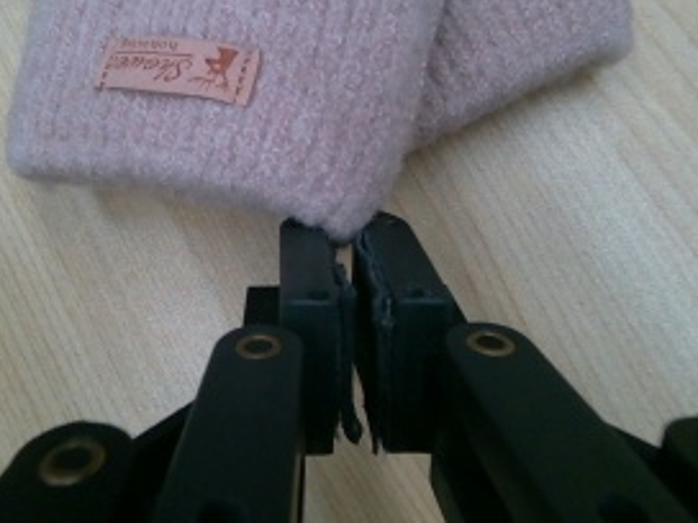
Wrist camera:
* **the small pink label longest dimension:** 3.1 cm.
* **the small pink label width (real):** 1.1 cm.
